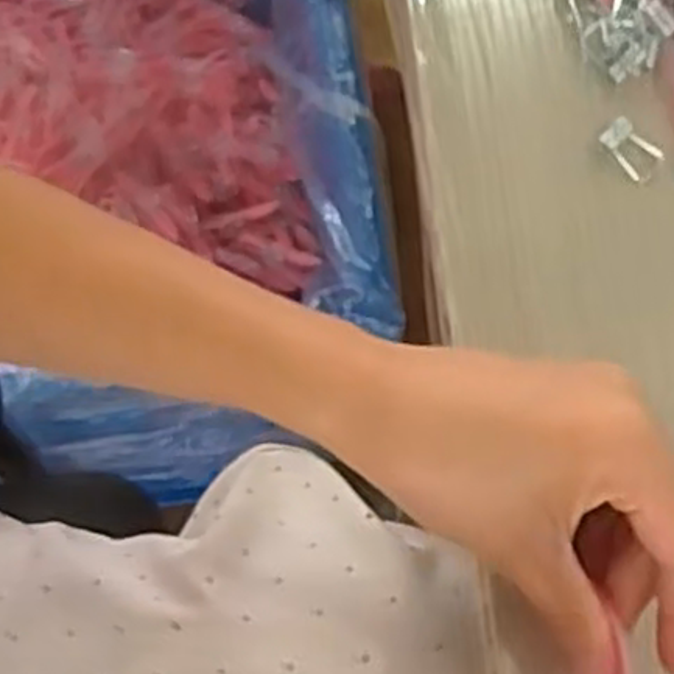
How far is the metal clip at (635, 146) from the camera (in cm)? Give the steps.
Endpoints: (604, 128), (653, 173)
Actual span: about 2.4 cm
Apparent span = sqrt((653 - 604)^2 + (173 - 128)^2) = 67 px
Focal length: about 1090 px
Depth = focal length * actual span / apparent span = 1090 * 2.4 / 67 = 39.0 cm
